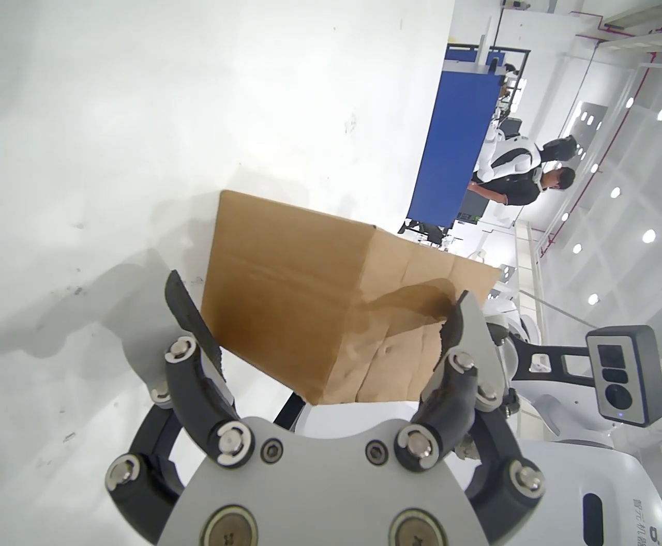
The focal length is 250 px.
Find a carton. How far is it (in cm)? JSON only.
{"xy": [290, 290], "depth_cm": 10.8}
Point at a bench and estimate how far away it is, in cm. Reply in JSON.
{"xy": [94, 249], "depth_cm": 8.1}
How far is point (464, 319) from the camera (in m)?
0.10
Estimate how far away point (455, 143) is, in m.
0.93
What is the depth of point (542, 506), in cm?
31.2
